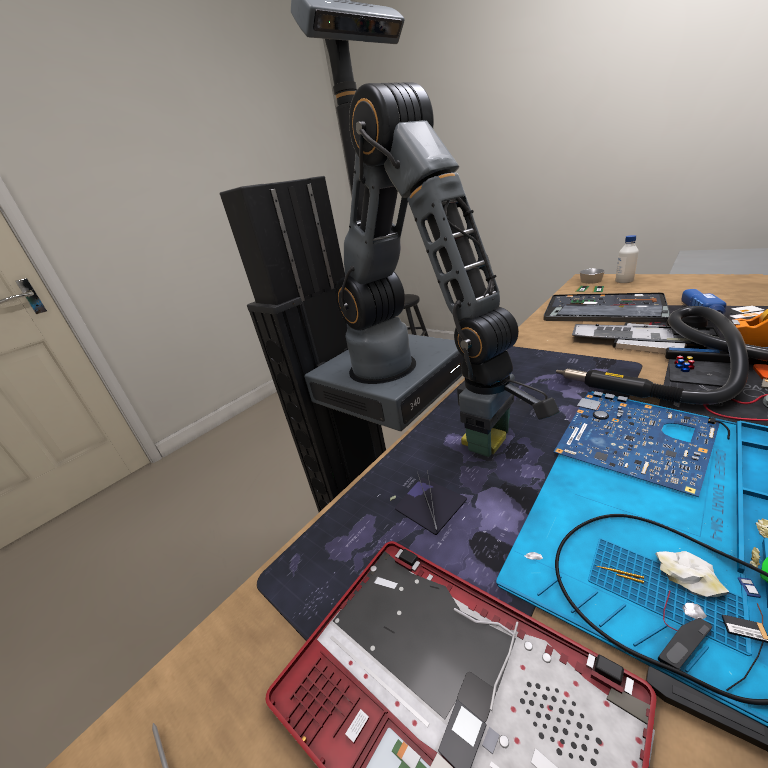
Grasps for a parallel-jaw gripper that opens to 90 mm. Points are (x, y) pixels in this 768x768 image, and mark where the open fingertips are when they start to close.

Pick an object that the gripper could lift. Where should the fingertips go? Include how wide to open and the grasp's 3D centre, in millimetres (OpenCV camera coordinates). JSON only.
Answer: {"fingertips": [[643, 552], [742, 600]], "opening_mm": 85, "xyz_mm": [328, 205, 392]}

